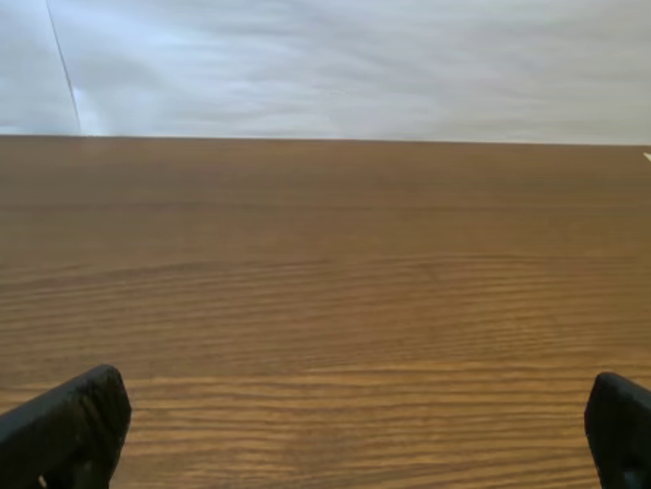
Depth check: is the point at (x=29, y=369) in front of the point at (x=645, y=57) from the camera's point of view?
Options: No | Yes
Yes
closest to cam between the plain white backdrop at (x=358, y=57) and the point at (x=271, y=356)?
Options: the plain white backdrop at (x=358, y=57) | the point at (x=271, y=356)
the point at (x=271, y=356)
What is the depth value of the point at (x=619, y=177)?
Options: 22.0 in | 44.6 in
22.0 in
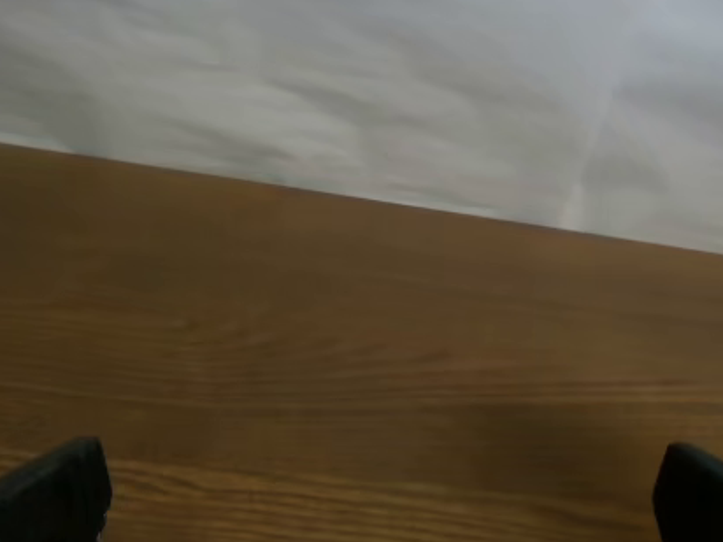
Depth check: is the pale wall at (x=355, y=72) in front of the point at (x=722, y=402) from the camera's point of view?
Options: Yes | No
No
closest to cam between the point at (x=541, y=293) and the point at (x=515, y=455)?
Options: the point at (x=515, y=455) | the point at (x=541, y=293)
the point at (x=515, y=455)
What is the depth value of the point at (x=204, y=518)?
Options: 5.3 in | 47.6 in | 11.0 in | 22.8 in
11.0 in
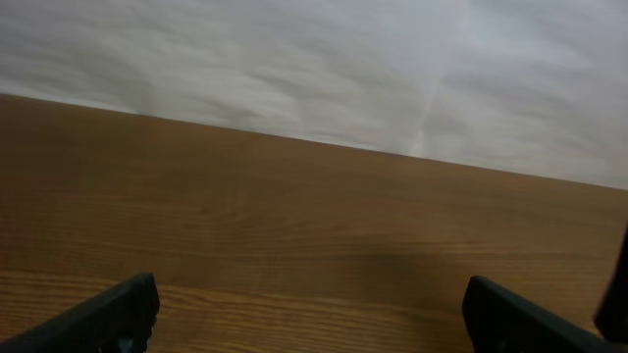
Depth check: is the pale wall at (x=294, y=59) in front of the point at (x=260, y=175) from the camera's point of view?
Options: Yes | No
No
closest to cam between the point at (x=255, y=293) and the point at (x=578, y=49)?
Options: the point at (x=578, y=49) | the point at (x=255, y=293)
the point at (x=255, y=293)
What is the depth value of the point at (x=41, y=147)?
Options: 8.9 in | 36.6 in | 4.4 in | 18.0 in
18.0 in
